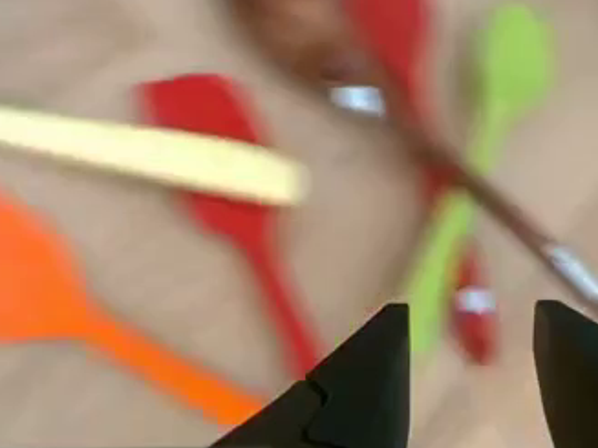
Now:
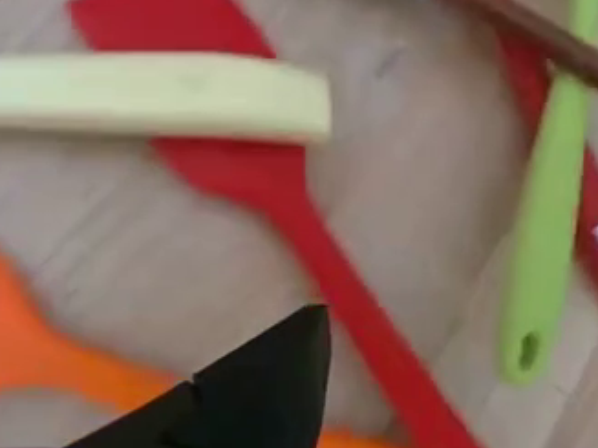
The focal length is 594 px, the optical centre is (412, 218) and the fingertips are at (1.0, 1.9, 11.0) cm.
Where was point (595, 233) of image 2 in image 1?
[462, 299]
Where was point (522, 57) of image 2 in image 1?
[434, 174]
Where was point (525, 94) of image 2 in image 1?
[431, 196]
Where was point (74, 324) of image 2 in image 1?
[105, 299]
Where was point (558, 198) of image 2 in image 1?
[438, 272]
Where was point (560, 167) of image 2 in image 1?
[444, 251]
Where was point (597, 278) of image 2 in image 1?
[460, 330]
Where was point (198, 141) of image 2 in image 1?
[207, 197]
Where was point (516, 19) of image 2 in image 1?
[436, 151]
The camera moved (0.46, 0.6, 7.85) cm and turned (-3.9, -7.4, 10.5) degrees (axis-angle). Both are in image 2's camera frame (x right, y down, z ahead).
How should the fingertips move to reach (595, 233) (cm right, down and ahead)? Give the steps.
In image 1: (462, 299)
Lens distortion: small
Without the rotation = (462, 299) rotated by (3.9, 7.4, -10.5) degrees = (550, 242)
Parallax in x = 550 - 595 = -45 px
Pixels from centre = 550 - 412 = 138 px
Depth = (focal length · move right - pixels from centre · move ahead) / parallax = (594 · 0.46 - 138 · 7.85) / (-45) = (273.24 - 1083.3) / (-45) = -810.06 / (-45) = 18.0 cm
Right of the camera = (x - centre x) · depth / focal length = (595 - 412) · 18.0 / 594 = 5.5 cm
Down from the camera = (y - centre y) · depth / focal length = (233 - 218) · 18.0 / 594 = 0.5 cm
Offset = (right, down, depth) - fingertips = (5.5, 0.5, 18.0) - (1.0, 1.9, 11.0) = (4.5, -1.4, 7.0) cm
Between the fingers? no
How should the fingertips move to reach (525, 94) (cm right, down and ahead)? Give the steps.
In image 1: (431, 196)
Lens distortion: small
Without the rotation = (431, 196) rotated by (3.9, 7.4, -10.5) degrees = (500, 145)
Parallax in y = 145 - 94 = 51 px
Pixels from centre = 145 - 218 = -73 px
Depth = (focal length · move down - pixels from centre · move ahead) / parallax = (594 · 0.6 - (-73) · 7.85) / 51 = (356.4 - (-573.05)) / 51 = 929.45 / 51 = 18.2 cm
Right of the camera = (x - centre x) · depth / focal length = (525 - 412) · 18.2 / 594 = 3.5 cm
Down from the camera = (y - centre y) · depth / focal length = (94 - 218) · 18.2 / 594 = -3.8 cm
Offset = (right, down, depth) - fingertips = (3.5, -3.8, 18.2) - (1.0, 1.9, 11.0) = (2.5, -5.7, 7.2) cm
Between the fingers? no
